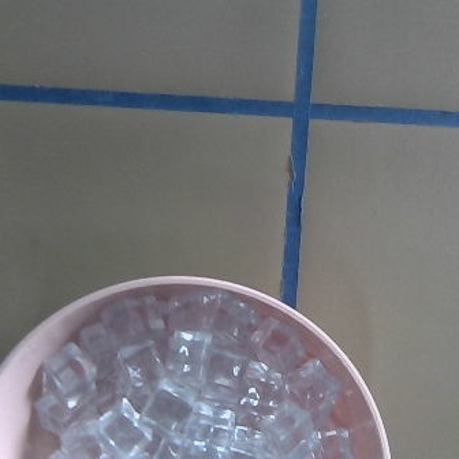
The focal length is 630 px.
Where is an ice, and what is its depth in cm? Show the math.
Pixel: (312, 385)
Edge pixels: (298, 369), (331, 409)
Size in the image = √((331 − 298)² + (409 − 369)²) = 52 px
Physical size ≈ 2.8 cm
Distance from the camera = focal length × physical size / size in the image = 630 × 2.8 / 52 = 33.9 cm
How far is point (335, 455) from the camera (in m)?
0.343
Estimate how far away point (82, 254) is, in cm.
39.3
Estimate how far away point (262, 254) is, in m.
0.393
